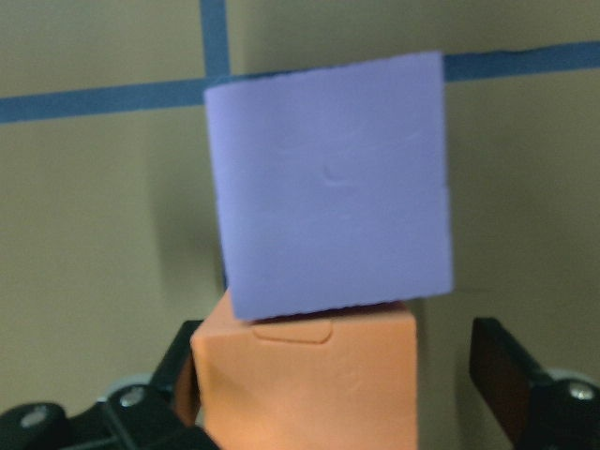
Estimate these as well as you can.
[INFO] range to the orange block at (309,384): 120 millimetres
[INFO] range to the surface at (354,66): 106 millimetres
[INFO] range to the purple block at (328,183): 110 millimetres
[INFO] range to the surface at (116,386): 185 millimetres
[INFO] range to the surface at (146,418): 92 millimetres
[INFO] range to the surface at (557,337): 177 millimetres
